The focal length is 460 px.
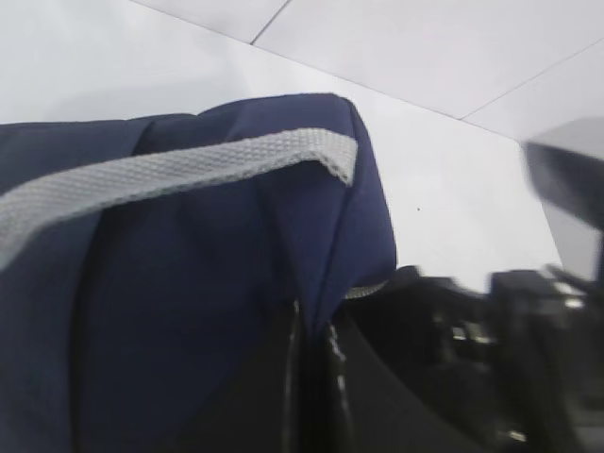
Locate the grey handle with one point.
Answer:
(169, 169)

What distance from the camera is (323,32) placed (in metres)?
0.525

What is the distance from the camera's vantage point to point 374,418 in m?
0.069

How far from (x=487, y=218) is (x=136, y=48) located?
0.566m

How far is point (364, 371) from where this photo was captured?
0.083m

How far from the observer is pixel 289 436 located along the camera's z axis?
2.52 inches

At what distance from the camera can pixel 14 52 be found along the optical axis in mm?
366

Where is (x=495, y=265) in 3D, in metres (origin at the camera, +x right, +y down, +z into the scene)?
(0.294, 0.083, 0.708)

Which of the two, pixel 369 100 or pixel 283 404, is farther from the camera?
pixel 369 100

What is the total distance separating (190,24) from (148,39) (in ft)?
0.192

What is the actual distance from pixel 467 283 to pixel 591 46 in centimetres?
35.2

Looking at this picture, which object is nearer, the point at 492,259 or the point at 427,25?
the point at 427,25

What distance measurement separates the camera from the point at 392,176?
2.031ft

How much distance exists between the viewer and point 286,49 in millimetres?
548

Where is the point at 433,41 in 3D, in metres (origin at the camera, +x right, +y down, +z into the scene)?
(0.158, -0.205, 0.562)

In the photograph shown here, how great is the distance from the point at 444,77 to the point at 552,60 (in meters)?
0.146

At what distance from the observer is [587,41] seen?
0.599 m

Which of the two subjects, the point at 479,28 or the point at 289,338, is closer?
the point at 289,338
